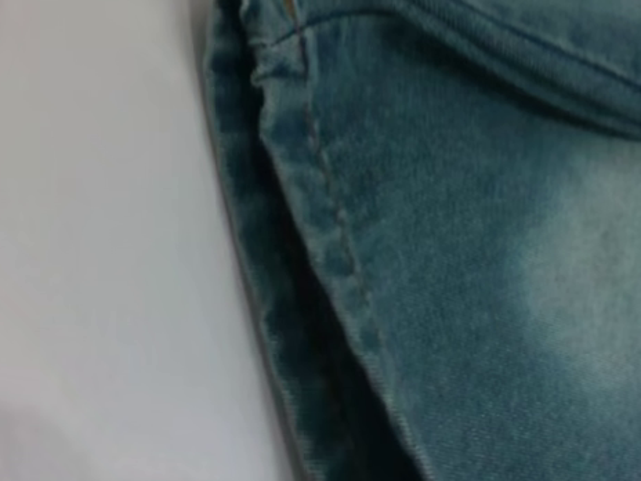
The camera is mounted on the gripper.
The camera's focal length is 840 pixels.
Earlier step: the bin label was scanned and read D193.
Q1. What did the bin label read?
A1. D193

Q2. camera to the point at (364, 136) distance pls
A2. approx. 20.4 centimeters

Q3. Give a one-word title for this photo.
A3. Denim

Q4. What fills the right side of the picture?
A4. a piece of clothing

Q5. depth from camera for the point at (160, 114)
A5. approx. 17.2 centimeters

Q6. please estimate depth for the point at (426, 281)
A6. approx. 21.3 centimeters

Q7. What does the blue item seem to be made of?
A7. It seems to be made of denim.

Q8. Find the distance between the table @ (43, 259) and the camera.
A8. approx. 15.1 centimeters

